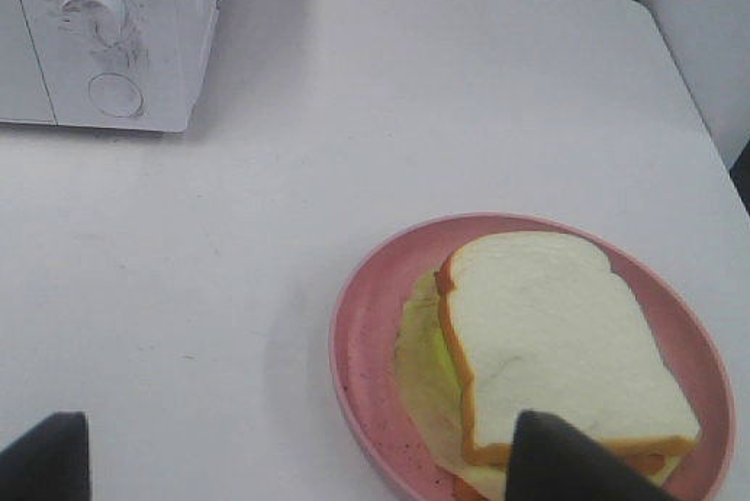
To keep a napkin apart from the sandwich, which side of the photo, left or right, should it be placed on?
left

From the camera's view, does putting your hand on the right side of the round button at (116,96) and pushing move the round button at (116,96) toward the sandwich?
no

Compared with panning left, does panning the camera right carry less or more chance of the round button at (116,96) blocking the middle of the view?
less

